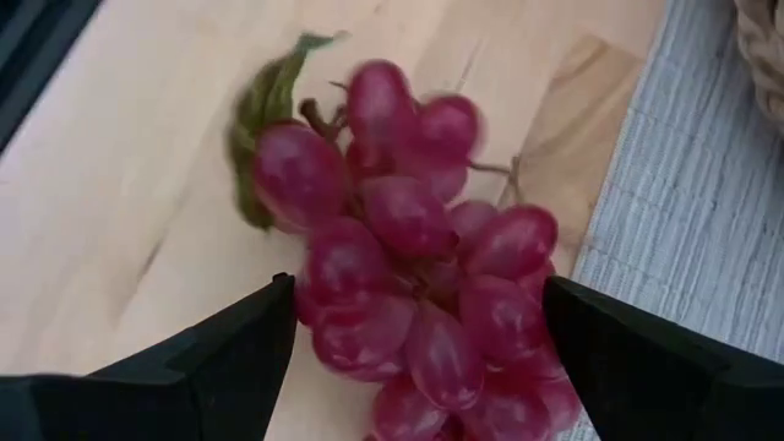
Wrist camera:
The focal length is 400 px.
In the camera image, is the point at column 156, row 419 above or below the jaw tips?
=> below
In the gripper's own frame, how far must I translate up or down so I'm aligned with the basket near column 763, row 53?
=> up by 6.3 centimetres
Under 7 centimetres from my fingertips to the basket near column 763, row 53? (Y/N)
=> N
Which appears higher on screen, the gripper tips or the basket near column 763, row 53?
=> the basket near column 763, row 53
